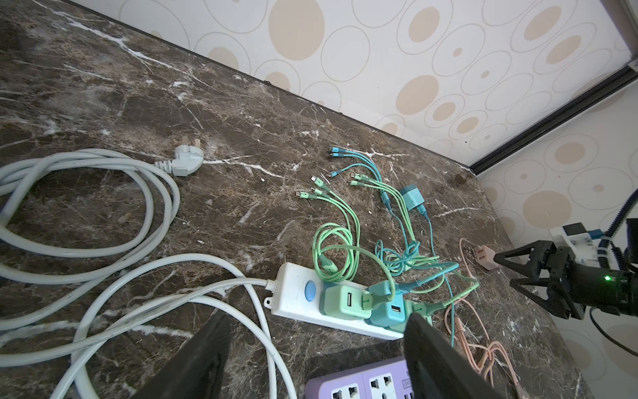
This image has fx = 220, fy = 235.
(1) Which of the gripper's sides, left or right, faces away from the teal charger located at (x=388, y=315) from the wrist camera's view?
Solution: left
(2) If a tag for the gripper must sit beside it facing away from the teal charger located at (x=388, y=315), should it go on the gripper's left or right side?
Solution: left
